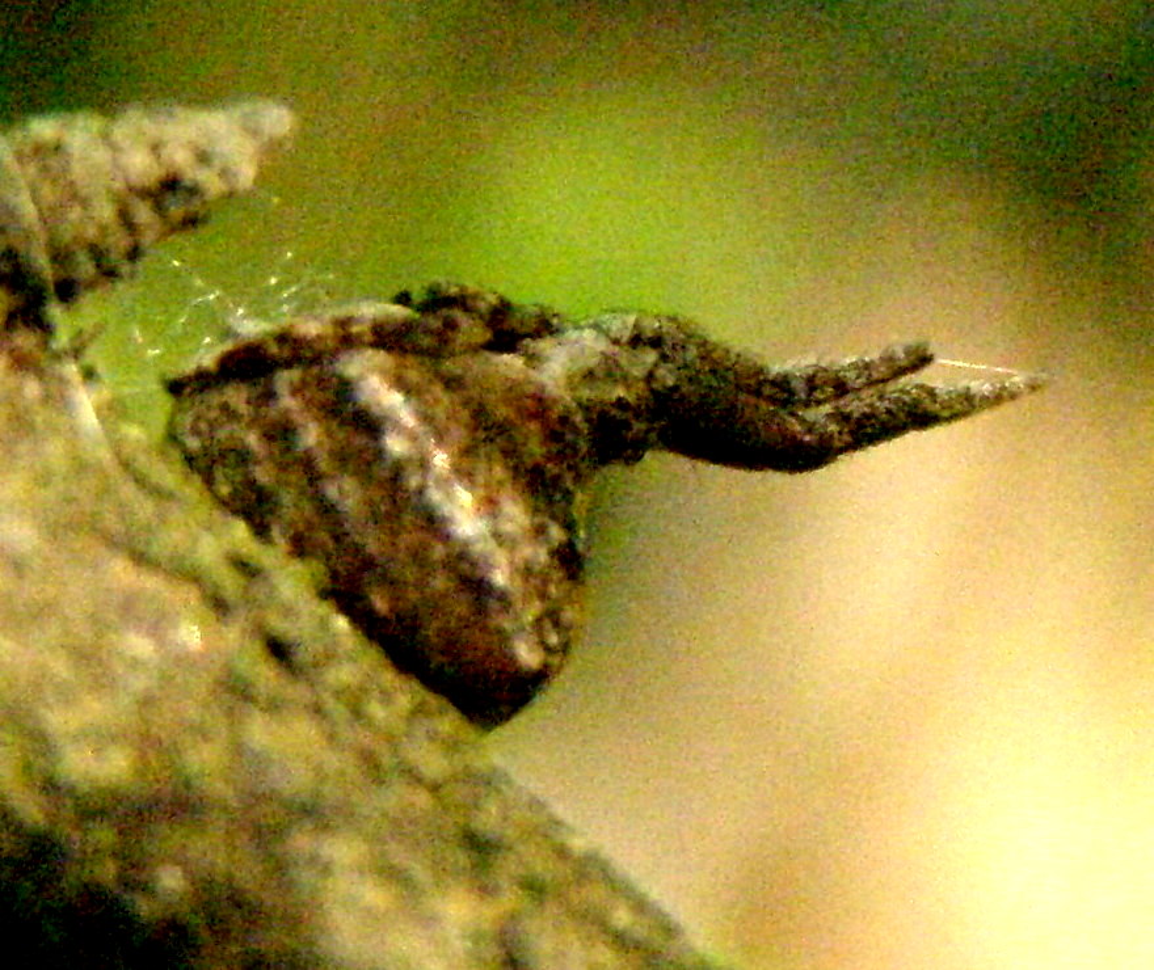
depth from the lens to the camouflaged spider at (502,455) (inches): 1
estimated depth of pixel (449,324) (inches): 1
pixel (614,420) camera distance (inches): 1
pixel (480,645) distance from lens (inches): 1
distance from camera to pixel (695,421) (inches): 1
